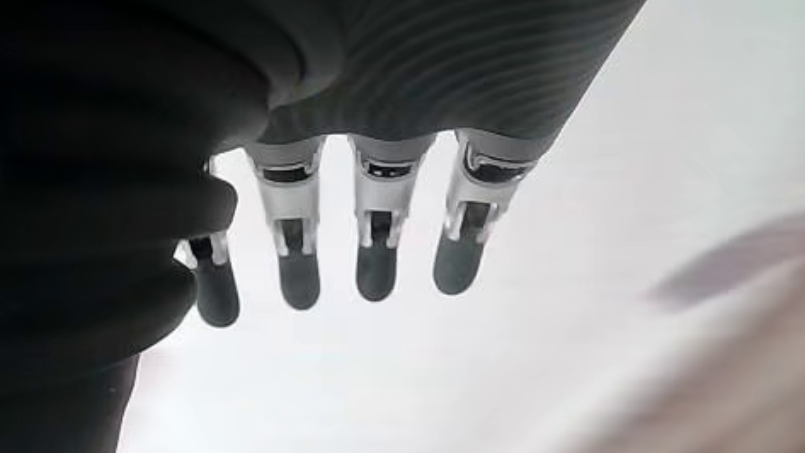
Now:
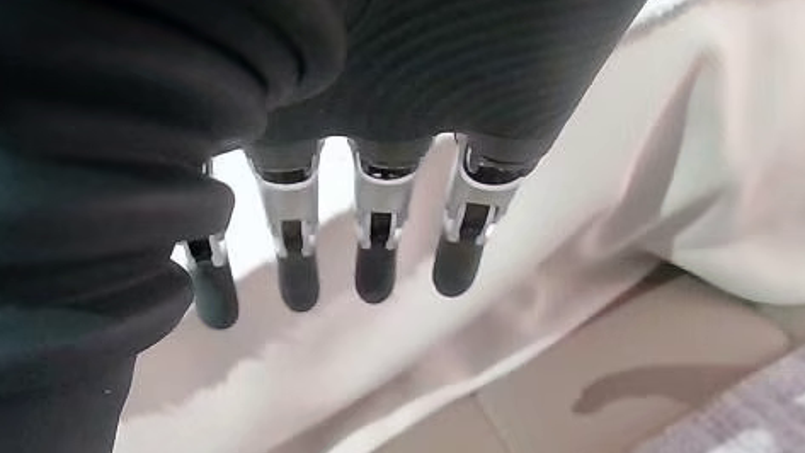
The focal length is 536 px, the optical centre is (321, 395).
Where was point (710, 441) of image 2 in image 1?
out of view
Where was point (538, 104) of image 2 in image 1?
on the gripper
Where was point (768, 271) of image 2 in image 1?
out of view
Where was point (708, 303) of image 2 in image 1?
out of view
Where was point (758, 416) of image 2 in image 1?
out of view
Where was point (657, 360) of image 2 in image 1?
out of view
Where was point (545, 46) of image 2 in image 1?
on the gripper
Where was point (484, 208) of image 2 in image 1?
on the gripper
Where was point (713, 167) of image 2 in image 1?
out of view
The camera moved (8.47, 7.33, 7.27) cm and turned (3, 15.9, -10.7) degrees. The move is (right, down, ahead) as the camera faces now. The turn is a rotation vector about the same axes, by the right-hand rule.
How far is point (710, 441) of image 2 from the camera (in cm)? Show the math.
Match in image 1: out of view, so can't triangulate
Estimated depth ≈ 59.1 cm
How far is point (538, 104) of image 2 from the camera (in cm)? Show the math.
Match in image 1: it moves with the camera, so can't triangulate
Estimated depth ≈ 8.4 cm
